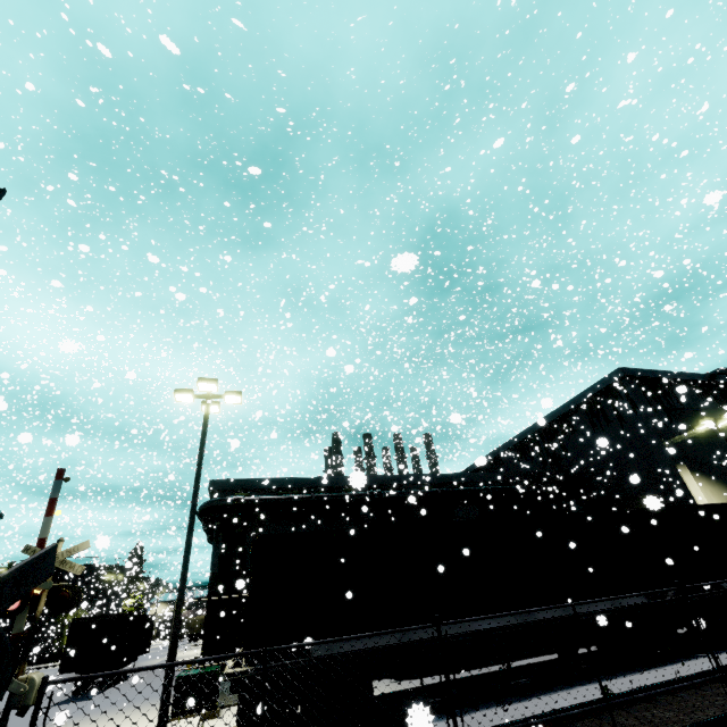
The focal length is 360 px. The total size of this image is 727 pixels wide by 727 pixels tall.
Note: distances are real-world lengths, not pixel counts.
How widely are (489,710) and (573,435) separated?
99.6ft

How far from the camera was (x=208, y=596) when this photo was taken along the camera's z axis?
22.1 m

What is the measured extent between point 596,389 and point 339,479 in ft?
74.1

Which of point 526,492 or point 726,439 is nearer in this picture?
point 726,439

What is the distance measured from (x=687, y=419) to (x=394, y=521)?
24776 millimetres

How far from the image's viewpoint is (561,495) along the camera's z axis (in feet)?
105

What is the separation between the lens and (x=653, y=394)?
1158 inches

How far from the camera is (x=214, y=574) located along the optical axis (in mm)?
22797

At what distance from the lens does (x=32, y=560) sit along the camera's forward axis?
158 cm

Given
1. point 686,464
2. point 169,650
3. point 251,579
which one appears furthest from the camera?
point 686,464

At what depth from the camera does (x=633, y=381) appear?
2891 cm

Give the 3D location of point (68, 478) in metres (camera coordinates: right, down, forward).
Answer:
(-10.52, 4.11, 12.97)

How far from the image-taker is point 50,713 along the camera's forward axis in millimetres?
16234

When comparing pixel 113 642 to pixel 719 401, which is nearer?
pixel 113 642

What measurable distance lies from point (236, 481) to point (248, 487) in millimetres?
943

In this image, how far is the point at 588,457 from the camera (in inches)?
1260

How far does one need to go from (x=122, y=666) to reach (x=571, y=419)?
130 feet

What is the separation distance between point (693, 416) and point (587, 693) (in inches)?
1181

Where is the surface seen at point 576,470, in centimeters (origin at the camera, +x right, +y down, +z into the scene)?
(1941, 978, 3312)

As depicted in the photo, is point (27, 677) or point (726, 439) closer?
point (27, 677)

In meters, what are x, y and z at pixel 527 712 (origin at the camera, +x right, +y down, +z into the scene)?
(3.65, 7.77, 8.09)

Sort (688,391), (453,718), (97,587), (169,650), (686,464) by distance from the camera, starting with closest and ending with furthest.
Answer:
(453,718) → (169,650) → (686,464) → (688,391) → (97,587)

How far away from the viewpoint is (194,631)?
6241 cm
